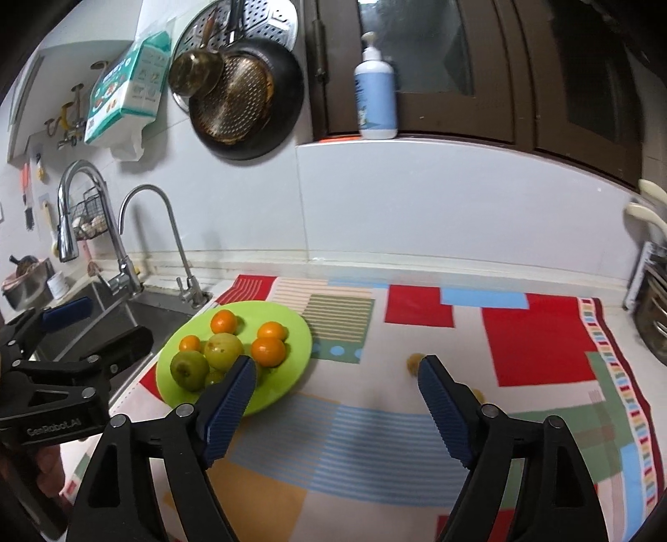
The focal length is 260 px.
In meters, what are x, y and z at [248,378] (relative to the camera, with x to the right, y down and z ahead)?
(-0.039, 0.040, 0.102)

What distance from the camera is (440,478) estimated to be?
16.6 cm

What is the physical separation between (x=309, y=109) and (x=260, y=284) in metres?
0.34

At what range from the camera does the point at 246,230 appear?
1.551 ft

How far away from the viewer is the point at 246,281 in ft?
1.57

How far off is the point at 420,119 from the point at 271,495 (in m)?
0.54

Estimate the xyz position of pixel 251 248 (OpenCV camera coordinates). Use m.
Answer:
(-0.173, -0.077, 0.492)

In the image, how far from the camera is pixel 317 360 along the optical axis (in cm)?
31.1

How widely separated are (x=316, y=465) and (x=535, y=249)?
0.45 metres

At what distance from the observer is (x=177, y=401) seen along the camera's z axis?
0.23 meters

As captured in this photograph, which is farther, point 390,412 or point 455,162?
point 455,162

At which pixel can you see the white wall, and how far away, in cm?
[417,200], 36.8 cm

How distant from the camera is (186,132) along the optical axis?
0.38 meters

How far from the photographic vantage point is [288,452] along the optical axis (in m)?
0.20

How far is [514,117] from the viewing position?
29.5 cm

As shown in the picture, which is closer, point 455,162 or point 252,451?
point 252,451

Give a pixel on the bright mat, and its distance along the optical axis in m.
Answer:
[375,438], 0.214 m

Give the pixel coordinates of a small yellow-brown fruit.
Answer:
(415,363)

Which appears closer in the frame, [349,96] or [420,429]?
[420,429]

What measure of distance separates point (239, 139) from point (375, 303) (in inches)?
13.57
